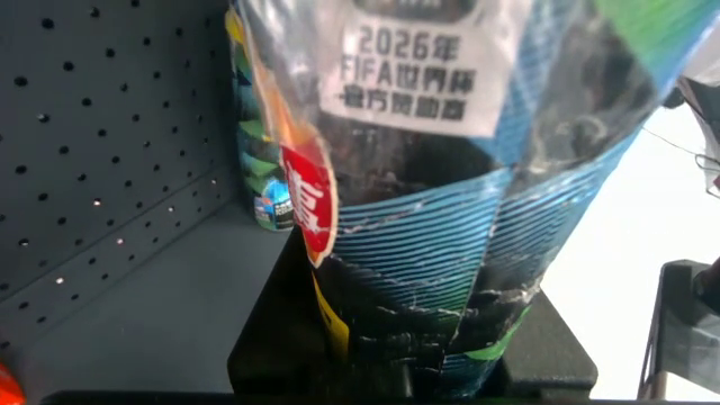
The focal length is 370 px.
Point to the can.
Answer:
(450, 281)

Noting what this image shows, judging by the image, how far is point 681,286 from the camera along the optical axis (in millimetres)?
390

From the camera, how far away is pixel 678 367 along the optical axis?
341 millimetres

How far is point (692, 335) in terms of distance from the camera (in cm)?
35.9

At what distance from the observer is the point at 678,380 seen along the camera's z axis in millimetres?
334

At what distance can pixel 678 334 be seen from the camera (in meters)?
0.36
